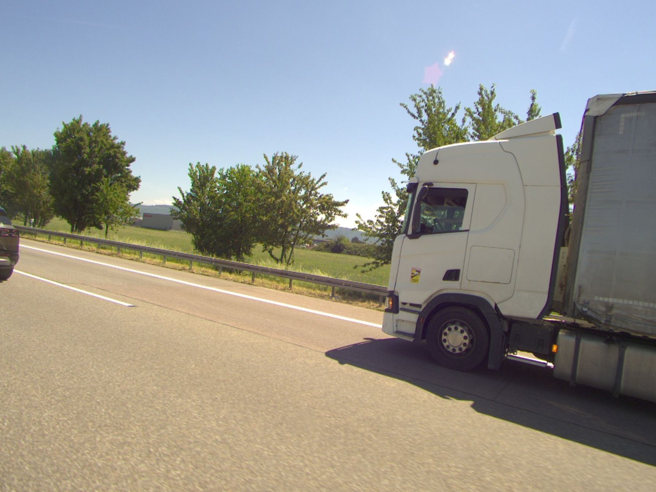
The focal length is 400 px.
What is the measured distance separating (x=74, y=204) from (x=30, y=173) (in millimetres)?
8988

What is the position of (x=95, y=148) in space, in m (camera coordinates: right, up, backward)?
(-19.38, 7.82, -34.58)

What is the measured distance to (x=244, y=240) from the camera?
24289 millimetres

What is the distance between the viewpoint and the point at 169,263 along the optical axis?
845 inches

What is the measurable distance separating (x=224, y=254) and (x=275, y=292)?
10.8 metres

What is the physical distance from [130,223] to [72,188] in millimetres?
5046

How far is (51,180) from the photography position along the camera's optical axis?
3463cm

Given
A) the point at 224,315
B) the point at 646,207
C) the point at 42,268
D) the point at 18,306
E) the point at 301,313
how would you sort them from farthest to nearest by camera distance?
the point at 42,268 > the point at 301,313 > the point at 224,315 > the point at 18,306 > the point at 646,207

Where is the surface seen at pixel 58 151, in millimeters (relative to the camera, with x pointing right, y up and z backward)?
(-22522, 7550, -34628)

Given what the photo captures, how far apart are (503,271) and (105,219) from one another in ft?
111

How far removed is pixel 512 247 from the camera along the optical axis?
236 inches

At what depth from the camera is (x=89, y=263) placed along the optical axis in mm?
16206

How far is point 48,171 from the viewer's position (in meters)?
35.7

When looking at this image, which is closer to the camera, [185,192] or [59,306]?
[59,306]

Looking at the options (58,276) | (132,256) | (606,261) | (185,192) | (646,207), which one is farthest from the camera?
(185,192)

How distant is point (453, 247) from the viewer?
6487 millimetres

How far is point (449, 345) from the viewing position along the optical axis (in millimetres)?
6354

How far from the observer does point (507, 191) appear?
617 centimetres

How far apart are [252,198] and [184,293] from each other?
14197mm

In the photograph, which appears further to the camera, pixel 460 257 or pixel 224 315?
pixel 224 315

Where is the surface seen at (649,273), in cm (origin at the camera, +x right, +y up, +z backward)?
(410, -33, -505)

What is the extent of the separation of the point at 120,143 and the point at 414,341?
37.2m

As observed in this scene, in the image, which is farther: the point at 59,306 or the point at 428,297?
the point at 59,306
